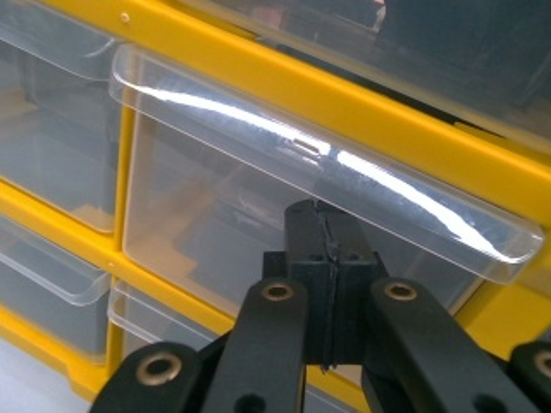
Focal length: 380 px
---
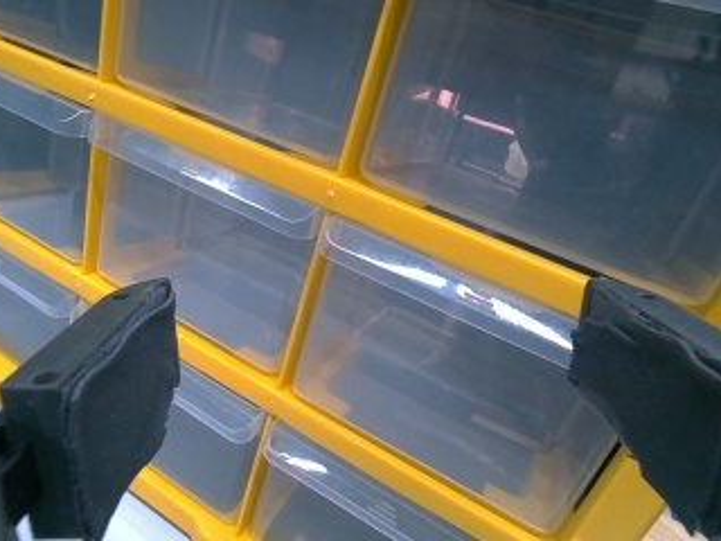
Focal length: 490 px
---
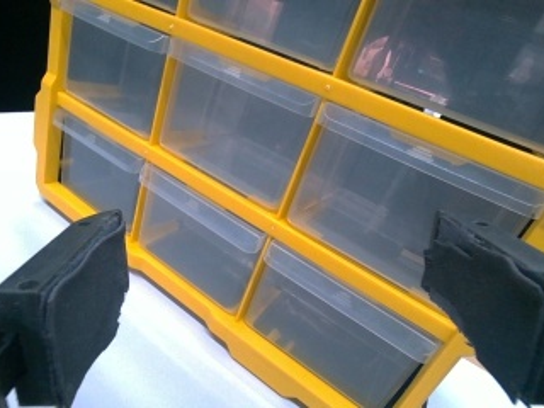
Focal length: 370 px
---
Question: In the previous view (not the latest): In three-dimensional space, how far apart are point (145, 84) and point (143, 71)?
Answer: 0.6 centimetres.

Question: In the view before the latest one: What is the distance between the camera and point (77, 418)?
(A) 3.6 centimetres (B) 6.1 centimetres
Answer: B

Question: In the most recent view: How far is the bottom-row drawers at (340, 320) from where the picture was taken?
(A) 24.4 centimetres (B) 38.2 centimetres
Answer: A

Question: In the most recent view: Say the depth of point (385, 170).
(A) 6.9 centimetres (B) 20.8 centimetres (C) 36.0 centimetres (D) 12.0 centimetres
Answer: B

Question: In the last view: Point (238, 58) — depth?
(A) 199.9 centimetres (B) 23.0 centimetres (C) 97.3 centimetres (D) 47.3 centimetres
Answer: B

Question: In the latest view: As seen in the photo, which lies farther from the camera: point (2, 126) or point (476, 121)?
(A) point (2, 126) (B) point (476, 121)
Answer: A

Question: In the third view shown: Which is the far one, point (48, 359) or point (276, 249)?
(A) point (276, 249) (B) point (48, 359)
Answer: A

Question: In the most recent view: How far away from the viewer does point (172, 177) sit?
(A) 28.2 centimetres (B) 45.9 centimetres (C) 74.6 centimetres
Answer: A

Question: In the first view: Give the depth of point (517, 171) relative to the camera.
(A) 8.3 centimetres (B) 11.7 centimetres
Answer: A

